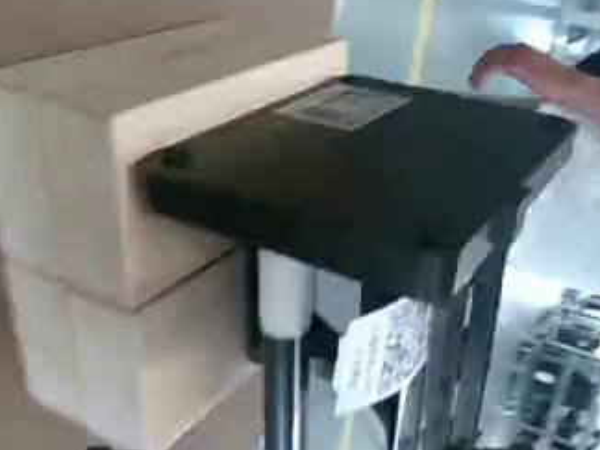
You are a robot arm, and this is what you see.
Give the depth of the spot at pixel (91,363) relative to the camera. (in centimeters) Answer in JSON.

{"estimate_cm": 38.8}

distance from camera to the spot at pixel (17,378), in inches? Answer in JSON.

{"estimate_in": 17.0}

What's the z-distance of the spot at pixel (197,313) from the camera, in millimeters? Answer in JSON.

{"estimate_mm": 394}

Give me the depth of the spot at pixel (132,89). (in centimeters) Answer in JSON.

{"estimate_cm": 34.4}

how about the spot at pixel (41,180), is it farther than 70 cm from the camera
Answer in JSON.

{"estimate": false}

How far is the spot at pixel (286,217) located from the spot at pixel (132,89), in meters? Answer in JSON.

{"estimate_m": 0.110}

